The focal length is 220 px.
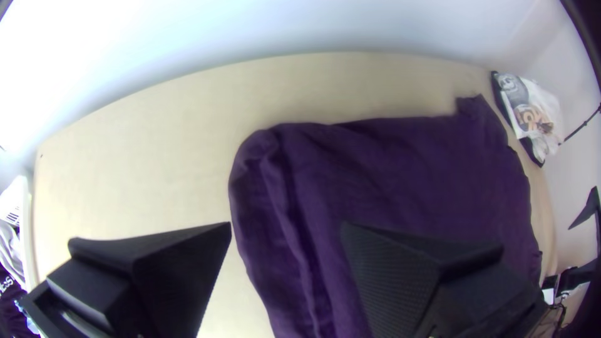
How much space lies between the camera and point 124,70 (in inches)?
10.70

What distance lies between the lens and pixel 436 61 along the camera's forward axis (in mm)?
322

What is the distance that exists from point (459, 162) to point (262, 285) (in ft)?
0.963

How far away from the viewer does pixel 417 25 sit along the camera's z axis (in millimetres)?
359

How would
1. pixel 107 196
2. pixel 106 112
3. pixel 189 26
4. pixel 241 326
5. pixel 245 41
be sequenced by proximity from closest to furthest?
pixel 241 326 < pixel 107 196 < pixel 106 112 < pixel 189 26 < pixel 245 41

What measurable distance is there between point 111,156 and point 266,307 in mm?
227

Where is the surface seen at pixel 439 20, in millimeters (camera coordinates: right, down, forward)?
(396, -393, 337)

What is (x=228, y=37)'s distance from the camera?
12.22 inches

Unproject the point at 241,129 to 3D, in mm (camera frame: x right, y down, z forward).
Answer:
(-45, -45, 212)

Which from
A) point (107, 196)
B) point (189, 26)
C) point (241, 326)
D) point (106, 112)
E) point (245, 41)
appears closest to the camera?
point (241, 326)

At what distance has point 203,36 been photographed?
0.948ft

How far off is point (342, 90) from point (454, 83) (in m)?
0.286

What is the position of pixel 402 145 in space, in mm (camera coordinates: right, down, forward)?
(133, -31, 217)

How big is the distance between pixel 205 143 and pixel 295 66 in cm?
15.1

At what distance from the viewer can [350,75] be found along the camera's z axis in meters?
0.260

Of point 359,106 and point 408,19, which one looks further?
point 408,19

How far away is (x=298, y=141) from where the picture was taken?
0.637 ft

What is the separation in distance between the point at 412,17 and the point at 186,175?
0.548 m

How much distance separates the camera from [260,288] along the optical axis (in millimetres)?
160

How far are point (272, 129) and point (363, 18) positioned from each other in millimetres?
342

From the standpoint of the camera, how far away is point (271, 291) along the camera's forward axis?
16.0 centimetres

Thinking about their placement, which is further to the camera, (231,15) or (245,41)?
(245,41)
